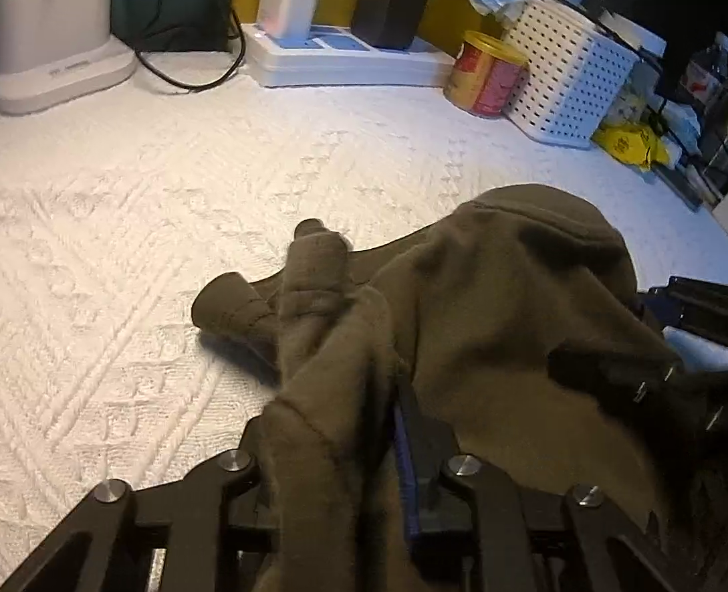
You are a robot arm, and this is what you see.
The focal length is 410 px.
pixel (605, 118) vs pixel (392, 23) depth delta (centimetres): 7
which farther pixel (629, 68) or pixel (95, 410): pixel (629, 68)
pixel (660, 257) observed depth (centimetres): 26
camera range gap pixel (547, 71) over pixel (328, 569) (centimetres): 21
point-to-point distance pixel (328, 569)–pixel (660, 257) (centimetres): 32
